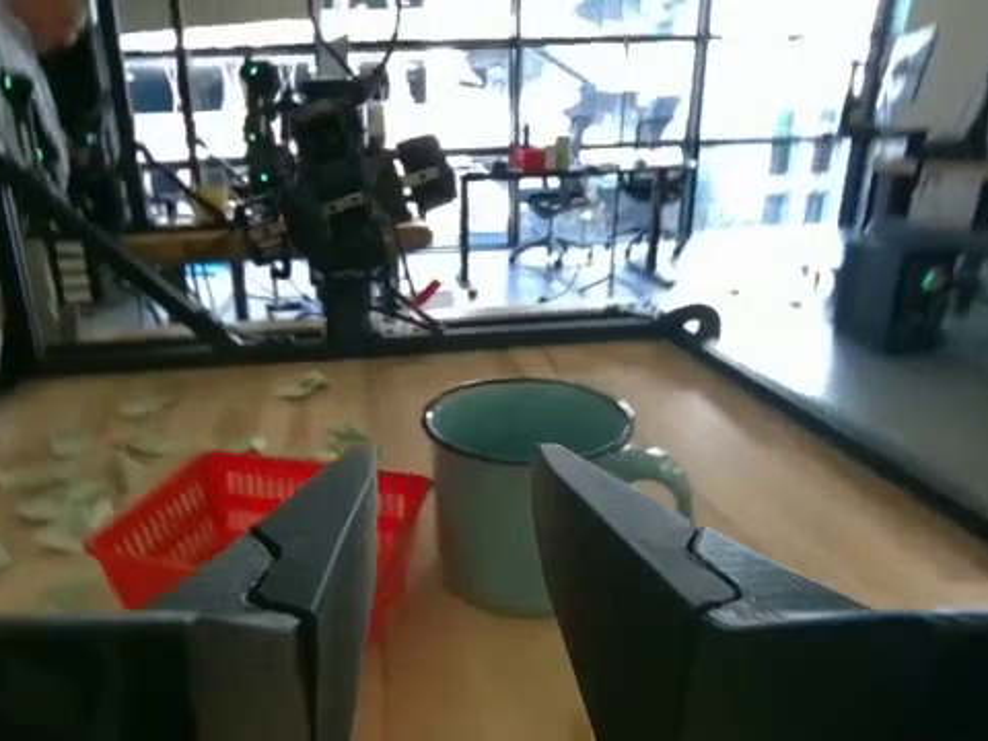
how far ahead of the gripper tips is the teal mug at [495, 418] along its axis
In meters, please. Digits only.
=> 0.274
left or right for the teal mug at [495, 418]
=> right
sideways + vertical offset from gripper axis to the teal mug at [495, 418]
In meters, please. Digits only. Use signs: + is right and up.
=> (0.042, -0.116)
